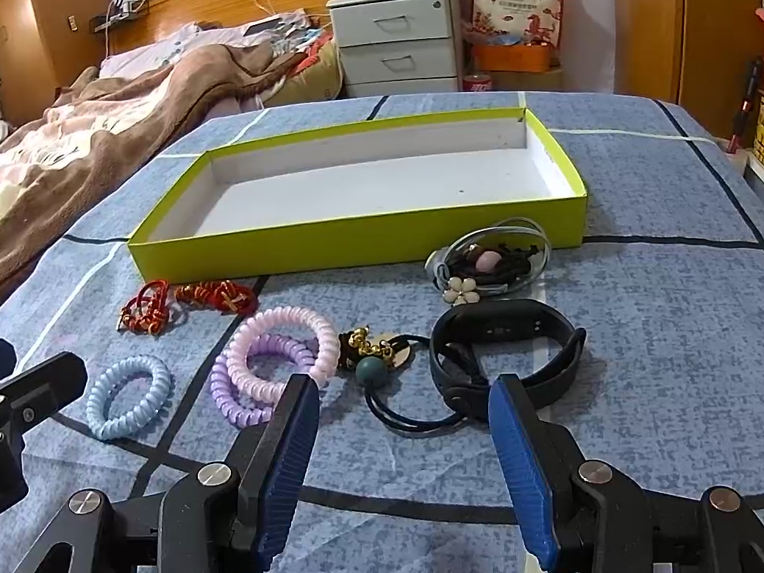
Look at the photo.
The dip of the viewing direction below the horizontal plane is 40 degrees.
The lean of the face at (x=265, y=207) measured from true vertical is 89 degrees.
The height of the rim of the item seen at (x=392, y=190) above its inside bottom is 30mm.
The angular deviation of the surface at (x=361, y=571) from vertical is 90 degrees.
